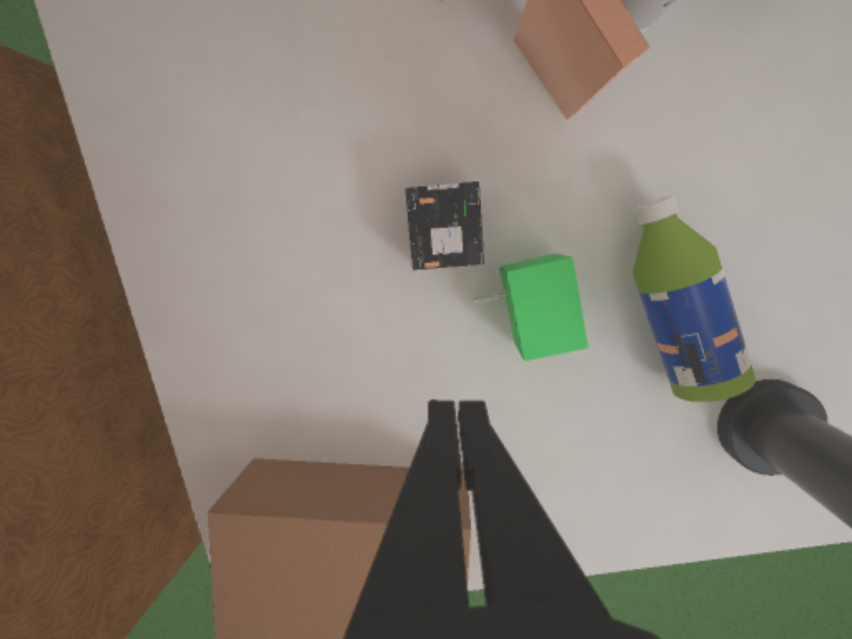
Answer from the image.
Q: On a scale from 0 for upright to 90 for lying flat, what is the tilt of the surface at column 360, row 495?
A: 0 degrees
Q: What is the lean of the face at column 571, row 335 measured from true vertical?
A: 90 degrees
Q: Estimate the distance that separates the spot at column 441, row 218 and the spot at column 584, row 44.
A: 153 mm
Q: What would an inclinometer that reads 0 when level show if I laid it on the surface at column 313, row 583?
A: 0 degrees
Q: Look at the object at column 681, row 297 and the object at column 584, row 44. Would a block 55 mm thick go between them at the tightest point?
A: Yes
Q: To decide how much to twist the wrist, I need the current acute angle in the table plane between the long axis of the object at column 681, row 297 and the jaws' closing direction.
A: 67 degrees
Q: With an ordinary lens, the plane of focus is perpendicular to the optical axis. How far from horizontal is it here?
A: 11 degrees
